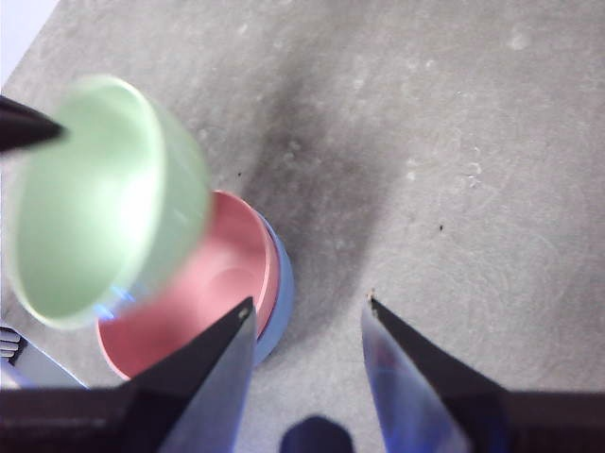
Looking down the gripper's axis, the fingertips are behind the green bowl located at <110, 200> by 17 centimeters.
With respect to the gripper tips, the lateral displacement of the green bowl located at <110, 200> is 14 centimeters to the left.
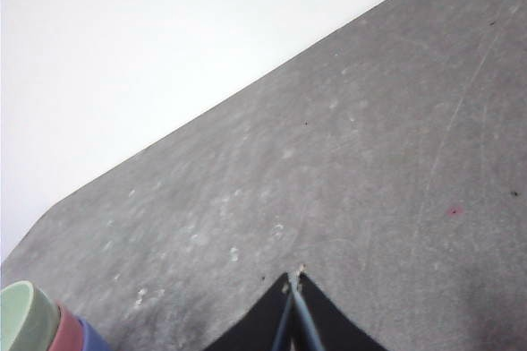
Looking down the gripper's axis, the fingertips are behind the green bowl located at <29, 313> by 9 centimeters.
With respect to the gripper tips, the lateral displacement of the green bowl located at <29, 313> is 16 centimeters to the left.
